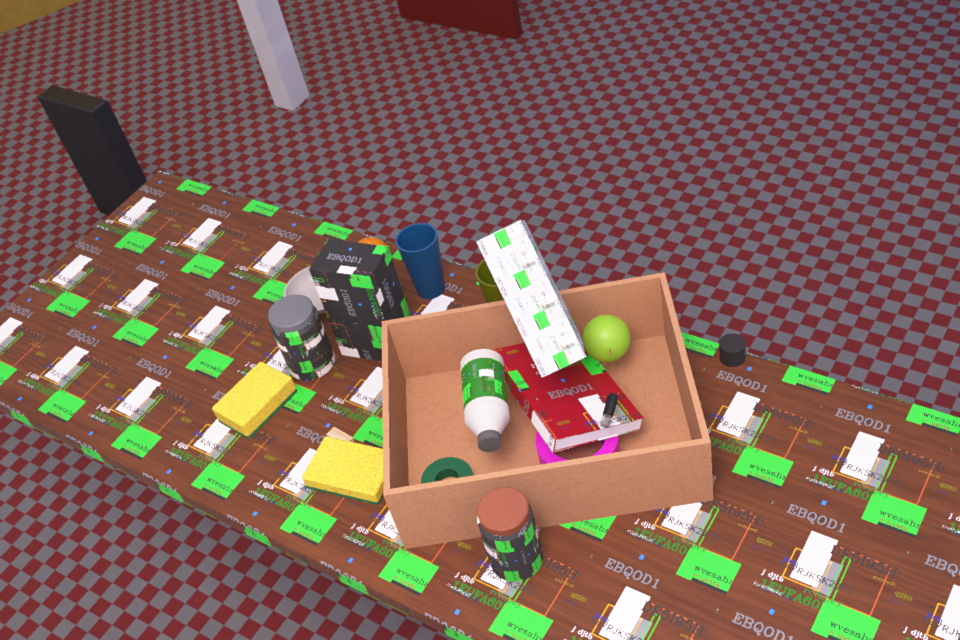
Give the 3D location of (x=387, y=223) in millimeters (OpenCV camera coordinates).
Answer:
(-254, -265, 3086)

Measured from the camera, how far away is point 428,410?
1.609 meters

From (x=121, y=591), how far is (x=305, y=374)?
100.4cm

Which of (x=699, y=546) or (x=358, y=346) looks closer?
(x=699, y=546)

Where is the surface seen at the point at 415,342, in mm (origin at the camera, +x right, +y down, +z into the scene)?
(-92, 32, 1607)

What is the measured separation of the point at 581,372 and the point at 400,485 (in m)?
0.286

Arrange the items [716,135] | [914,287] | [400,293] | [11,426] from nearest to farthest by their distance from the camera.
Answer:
1. [400,293]
2. [914,287]
3. [11,426]
4. [716,135]

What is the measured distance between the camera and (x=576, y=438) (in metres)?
1.425

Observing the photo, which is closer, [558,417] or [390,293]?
[558,417]

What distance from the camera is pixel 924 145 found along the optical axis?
2.926m

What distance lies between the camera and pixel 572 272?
2826 mm

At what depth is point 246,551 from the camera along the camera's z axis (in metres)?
2.407

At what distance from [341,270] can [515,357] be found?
27.4 cm

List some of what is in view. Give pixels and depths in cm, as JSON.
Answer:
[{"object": "cylinder", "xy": [732, 350], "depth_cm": 154.9}, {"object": "plug", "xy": [609, 410], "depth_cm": 143.0}]

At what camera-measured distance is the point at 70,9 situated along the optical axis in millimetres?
4303

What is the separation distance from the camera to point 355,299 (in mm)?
1605

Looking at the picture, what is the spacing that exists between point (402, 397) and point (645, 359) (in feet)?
1.149

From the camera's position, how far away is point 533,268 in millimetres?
1325
